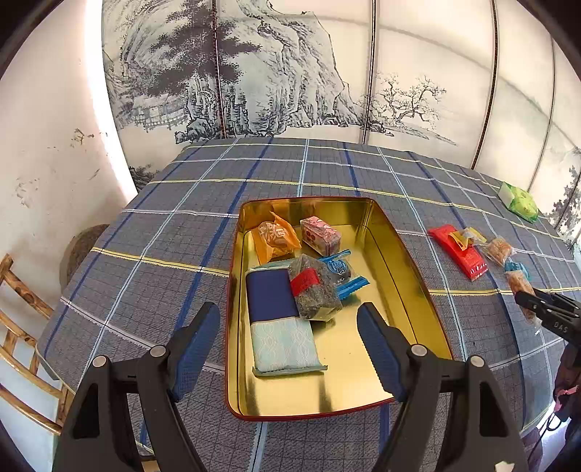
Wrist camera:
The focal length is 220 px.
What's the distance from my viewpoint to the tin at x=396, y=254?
Around 23.2 centimeters.

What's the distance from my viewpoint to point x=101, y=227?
Around 69.9 centimeters.

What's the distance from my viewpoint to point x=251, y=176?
Around 42.6 centimeters.

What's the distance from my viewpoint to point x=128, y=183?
Around 82.4 centimeters.

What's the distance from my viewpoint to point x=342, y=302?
Around 22.9 centimeters.

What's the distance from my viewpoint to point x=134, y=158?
Around 73.7 centimeters.

